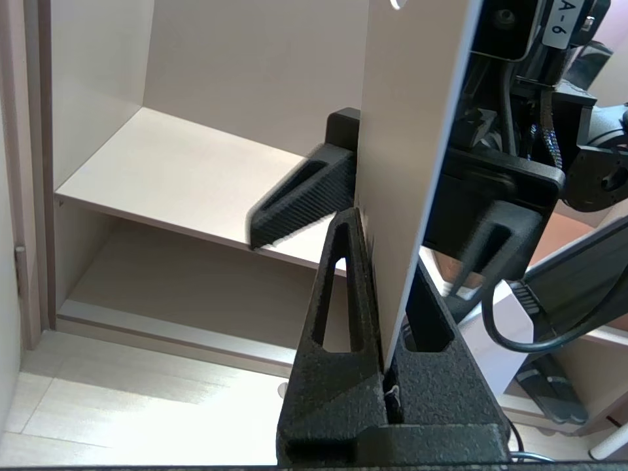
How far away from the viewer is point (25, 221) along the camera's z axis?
0.749 metres

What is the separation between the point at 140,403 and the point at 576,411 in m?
1.228

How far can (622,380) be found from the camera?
1.170m

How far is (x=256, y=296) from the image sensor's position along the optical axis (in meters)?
1.182

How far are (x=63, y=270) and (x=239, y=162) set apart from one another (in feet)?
1.510

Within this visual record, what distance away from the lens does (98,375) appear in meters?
0.941

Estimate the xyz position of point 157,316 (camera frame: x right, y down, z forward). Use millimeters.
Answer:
(-379, 198, 1035)

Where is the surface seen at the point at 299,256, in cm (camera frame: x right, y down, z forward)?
(-3.1, 4.3, 87.0)

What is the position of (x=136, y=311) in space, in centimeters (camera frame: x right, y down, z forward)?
(-42.8, 18.2, 102.8)

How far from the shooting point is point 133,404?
3.014ft

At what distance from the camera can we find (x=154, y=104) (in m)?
1.088

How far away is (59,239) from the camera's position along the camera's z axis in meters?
0.853

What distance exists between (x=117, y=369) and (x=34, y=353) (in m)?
0.178

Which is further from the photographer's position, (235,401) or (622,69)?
(622,69)

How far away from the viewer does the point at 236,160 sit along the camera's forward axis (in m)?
1.066

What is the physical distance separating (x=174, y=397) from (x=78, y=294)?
0.338 metres

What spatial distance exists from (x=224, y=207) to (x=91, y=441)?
538mm

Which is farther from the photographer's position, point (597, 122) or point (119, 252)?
point (119, 252)

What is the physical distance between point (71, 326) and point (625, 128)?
1.085m

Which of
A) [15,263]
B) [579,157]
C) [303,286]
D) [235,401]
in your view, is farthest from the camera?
[303,286]

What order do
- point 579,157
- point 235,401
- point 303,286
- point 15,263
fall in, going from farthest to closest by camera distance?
point 303,286 → point 235,401 → point 15,263 → point 579,157

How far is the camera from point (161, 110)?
1.097 m

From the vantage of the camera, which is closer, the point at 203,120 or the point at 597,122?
the point at 597,122
